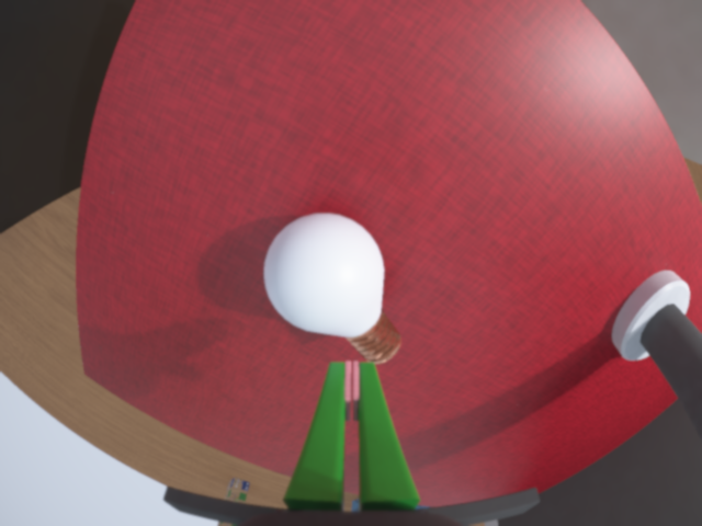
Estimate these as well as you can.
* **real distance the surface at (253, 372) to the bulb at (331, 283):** 6.3 inches
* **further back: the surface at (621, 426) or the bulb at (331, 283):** The surface at (621, 426)
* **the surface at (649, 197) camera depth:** 5.9 inches
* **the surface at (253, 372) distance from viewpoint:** 9.6 inches
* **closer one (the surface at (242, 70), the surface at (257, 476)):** The surface at (242, 70)
